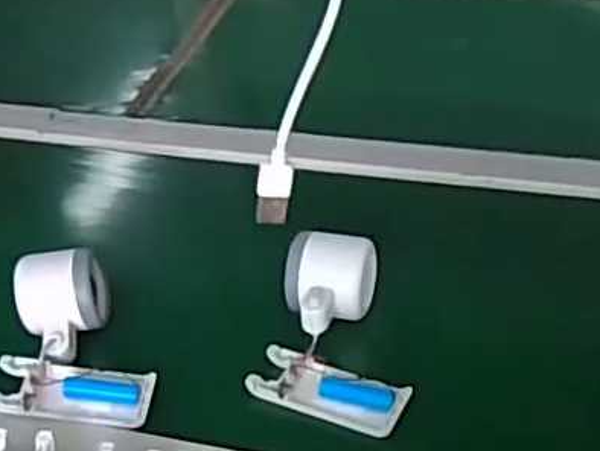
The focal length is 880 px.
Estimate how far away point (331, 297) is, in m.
0.560
